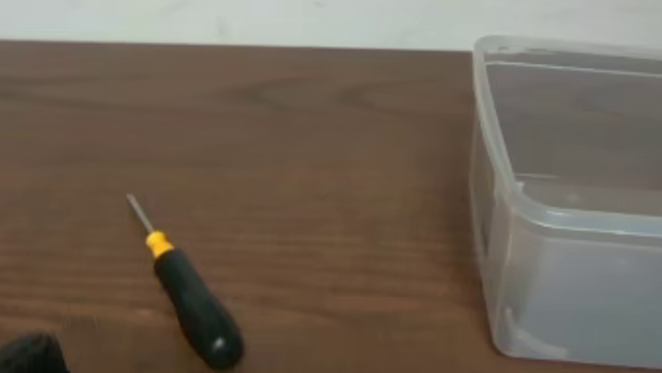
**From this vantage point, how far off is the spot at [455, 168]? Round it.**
0.44 m

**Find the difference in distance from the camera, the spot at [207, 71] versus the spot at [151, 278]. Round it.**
0.21 m

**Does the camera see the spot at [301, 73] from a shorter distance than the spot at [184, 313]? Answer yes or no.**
No

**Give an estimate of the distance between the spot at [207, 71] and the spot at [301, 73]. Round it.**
0.08 m

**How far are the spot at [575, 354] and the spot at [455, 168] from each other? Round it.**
0.18 m

